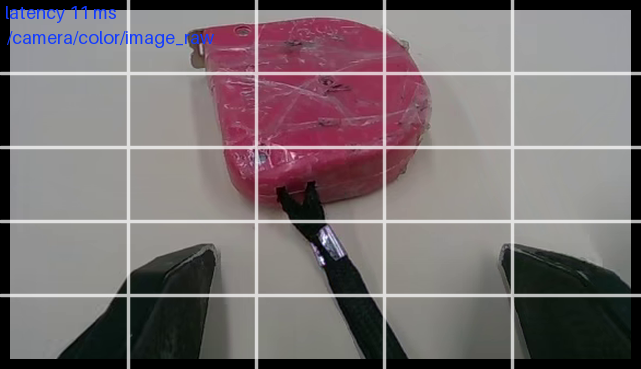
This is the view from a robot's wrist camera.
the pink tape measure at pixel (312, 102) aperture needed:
5.3cm
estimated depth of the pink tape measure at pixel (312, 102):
10.5cm
